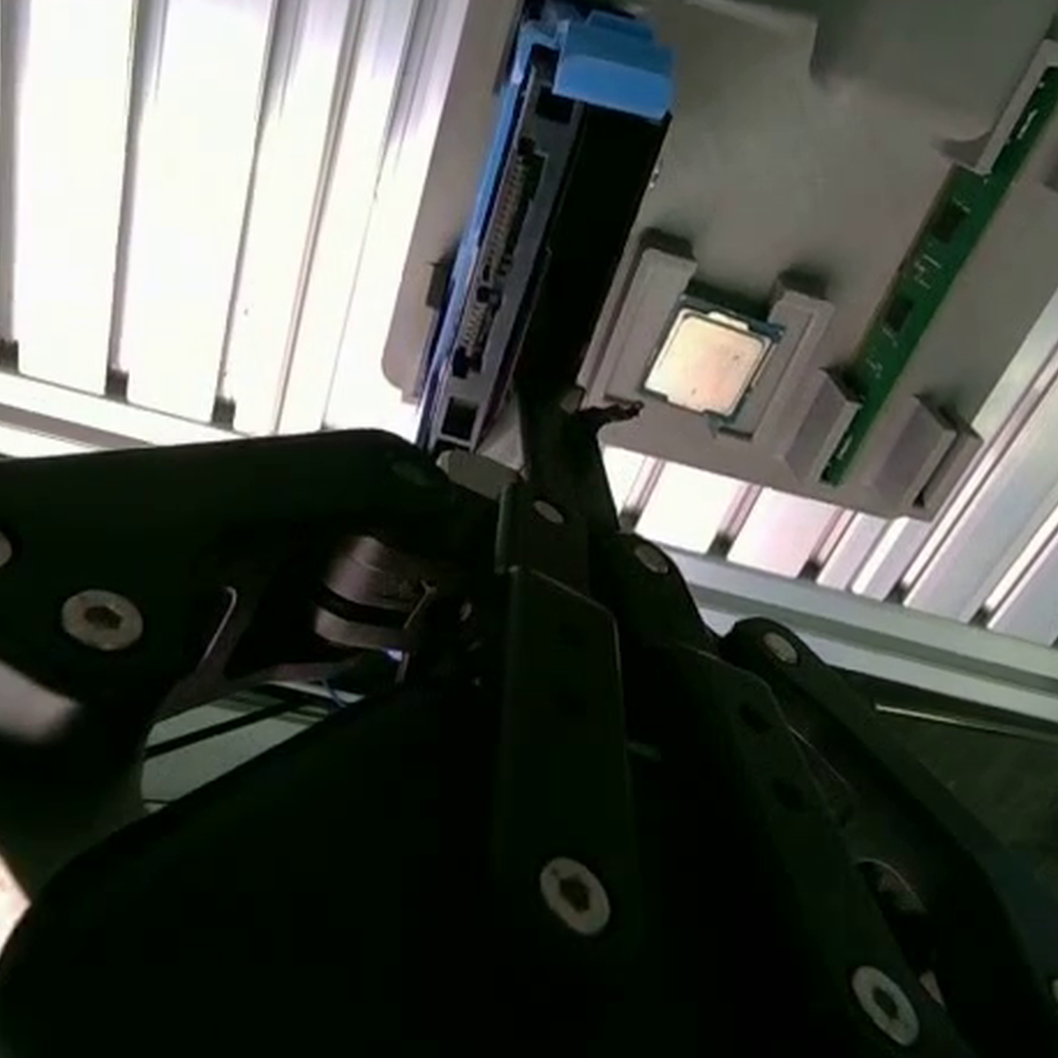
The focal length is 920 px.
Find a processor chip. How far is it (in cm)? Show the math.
Location: (710, 361)
Edge pixels: (686, 408), (728, 320)
Apparent span = √((728 − 686)² + (408 − 320)²) = 98 px
Actual span ≈ 3.2 cm
Distance = focal length × actual span / apparent span = 920 × 3.2 / 98 = 30.0 cm
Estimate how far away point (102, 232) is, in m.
0.304
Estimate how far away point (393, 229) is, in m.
0.300
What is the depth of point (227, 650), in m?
0.098
